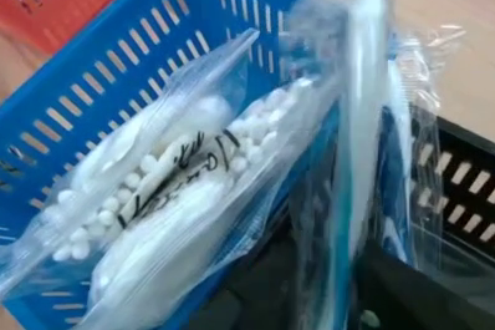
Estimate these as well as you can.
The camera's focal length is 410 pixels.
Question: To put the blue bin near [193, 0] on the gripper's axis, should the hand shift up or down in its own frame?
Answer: It's up in the gripper's frame.

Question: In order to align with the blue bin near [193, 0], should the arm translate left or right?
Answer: Should be left.

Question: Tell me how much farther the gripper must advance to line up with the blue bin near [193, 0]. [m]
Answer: 0.115 meters forward.

